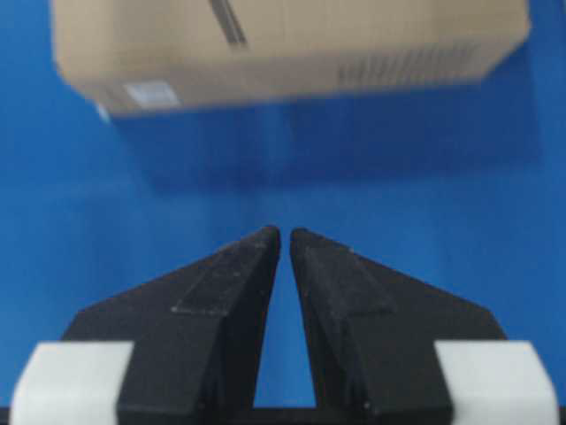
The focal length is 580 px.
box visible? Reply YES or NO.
YES
